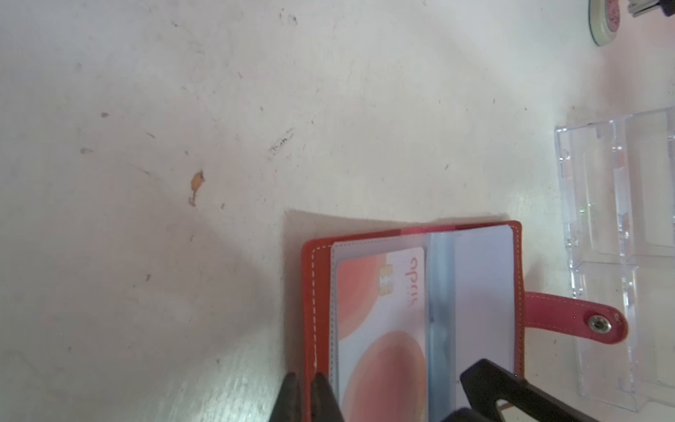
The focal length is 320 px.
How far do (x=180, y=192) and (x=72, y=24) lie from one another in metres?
0.051

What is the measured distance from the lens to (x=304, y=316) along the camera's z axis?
11.5cm

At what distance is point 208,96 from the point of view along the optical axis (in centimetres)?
10.3

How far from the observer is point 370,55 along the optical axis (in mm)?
144

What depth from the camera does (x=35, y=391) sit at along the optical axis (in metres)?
0.078

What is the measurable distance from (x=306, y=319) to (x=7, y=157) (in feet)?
0.318

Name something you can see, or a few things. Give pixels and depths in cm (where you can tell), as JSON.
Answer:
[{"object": "clear acrylic tray", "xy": [640, 206]}, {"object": "pale credit card", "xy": [381, 327], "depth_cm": 13.5}]

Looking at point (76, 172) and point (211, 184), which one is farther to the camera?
point (211, 184)

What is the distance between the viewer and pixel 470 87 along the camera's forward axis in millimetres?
187

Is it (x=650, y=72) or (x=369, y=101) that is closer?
(x=369, y=101)

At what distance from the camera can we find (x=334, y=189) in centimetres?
13.3

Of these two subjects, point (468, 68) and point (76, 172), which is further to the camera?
point (468, 68)

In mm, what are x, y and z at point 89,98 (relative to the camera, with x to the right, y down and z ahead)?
(-70, -30, 84)

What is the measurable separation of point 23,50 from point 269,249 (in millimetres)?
87

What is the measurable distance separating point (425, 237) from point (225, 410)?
0.348 ft

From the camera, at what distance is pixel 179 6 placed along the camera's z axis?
0.098 meters

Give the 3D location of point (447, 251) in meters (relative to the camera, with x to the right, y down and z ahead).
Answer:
(0.053, 0.018, 0.164)

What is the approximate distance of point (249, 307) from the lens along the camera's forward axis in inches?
4.44
